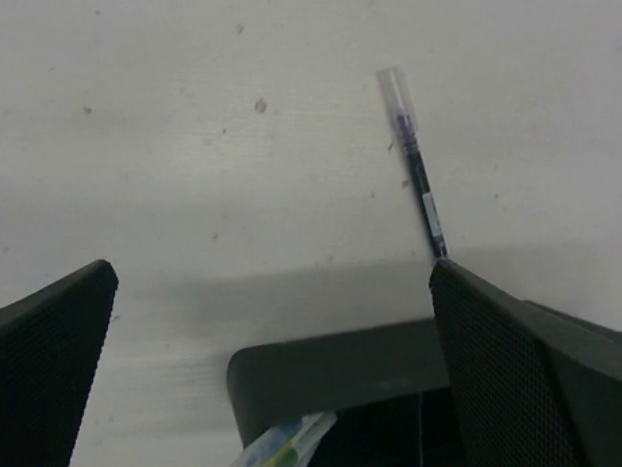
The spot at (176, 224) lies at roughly 31.0 cm from the camera.
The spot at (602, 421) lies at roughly 7.1 cm from the camera.
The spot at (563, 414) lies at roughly 8.1 cm from the camera.
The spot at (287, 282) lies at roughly 33.6 cm from the camera.
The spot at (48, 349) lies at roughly 10.9 cm from the camera.
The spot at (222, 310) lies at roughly 32.7 cm from the camera.
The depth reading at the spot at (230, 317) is 32.9 cm.
